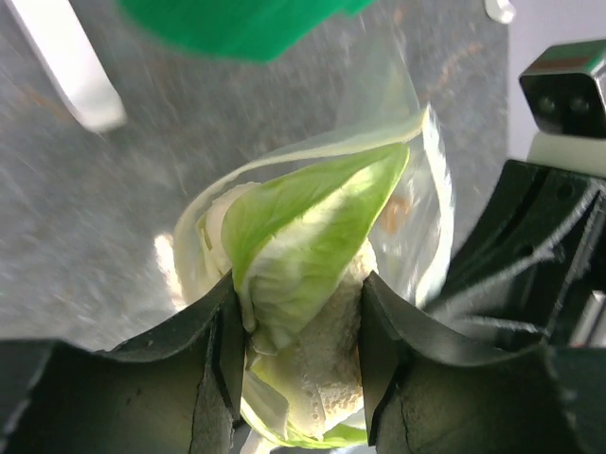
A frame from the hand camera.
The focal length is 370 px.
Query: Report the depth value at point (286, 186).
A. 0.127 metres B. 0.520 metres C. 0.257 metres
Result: A.
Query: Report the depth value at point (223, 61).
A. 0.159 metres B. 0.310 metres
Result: B.
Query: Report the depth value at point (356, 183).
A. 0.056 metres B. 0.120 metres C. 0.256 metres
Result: B.
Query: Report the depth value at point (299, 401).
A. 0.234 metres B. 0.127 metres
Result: B.
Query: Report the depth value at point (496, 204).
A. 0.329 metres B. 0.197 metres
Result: B.
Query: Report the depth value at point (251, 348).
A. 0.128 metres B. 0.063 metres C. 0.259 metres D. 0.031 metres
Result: A.
